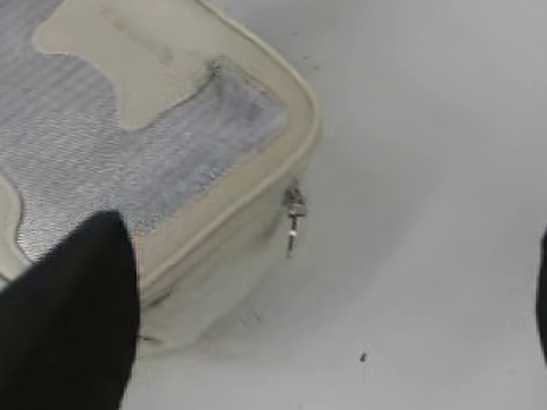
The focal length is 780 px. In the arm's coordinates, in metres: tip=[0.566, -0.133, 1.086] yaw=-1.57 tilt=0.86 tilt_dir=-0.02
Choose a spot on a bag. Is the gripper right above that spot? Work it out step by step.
Bag: at (80, 75)
Spot straight below the gripper: (317, 407)
Offset right in the image ~ -0.101 m
Offset up in the image ~ 0.122 m
Image right, in the arm's axes = (cos(yaw), sin(yaw)) = (cos(-1.57), sin(-1.57)) = (0.001, -1.000)
Image up, in the arm's axes = (-sin(yaw), cos(yaw)) = (1.000, 0.001)
Move = offset right * image right + offset up * image up = -0.101 * (0.001, -1.000) + 0.122 * (1.000, 0.001) = (0.122, 0.101) m
New position = tip + move = (0.566, -0.133) + (0.122, 0.101) = (0.688, -0.032) m
Distance to move = sqrt(0.122**2 + 0.101**2) = 0.158 m
Lined up (within 0.02 m)? 0.158 >= 0.02, so no
